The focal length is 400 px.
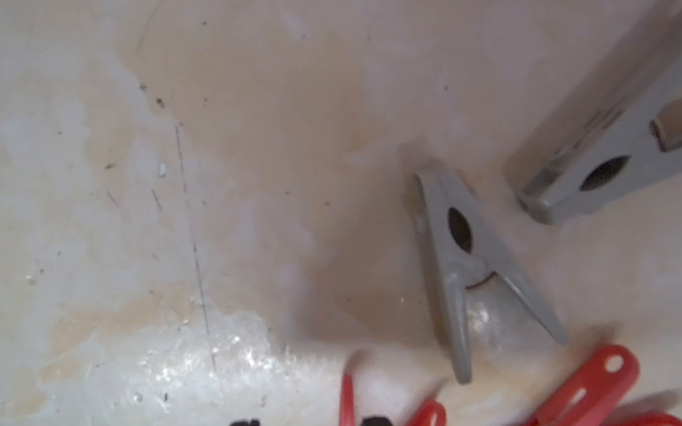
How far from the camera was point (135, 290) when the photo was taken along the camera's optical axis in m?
0.116

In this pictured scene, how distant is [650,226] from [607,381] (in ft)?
0.132

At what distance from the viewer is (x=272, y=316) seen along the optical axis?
0.388 feet

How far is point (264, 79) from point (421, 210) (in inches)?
2.12

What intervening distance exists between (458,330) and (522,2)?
7.9 centimetres

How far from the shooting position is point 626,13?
106 millimetres

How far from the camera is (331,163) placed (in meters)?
0.110

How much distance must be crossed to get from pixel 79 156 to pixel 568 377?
0.506ft

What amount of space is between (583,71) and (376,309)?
78mm

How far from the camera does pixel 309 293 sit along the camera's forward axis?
11.7 cm

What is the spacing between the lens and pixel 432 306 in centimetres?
11.9

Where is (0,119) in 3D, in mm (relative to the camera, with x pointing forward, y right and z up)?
(106, -97, 25)

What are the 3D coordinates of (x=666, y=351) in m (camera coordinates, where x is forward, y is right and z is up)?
(0.122, 0.092, -0.037)

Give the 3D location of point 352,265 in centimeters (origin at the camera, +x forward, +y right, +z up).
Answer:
(11.6, 0.3, -1.4)

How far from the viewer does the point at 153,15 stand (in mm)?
102

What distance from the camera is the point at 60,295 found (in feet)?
0.381

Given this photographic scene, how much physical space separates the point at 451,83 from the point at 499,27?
0.054 feet

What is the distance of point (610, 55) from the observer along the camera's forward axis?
0.107m
